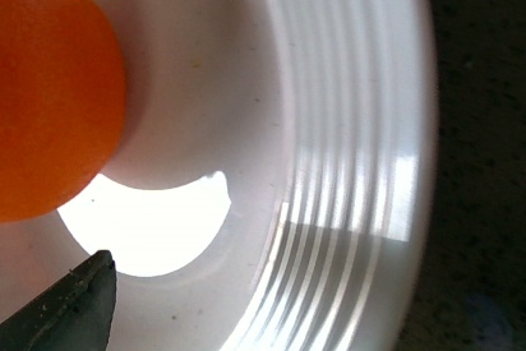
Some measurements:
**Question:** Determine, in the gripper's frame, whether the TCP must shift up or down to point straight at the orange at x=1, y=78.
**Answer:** up

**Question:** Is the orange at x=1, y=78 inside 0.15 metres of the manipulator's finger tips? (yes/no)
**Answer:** yes

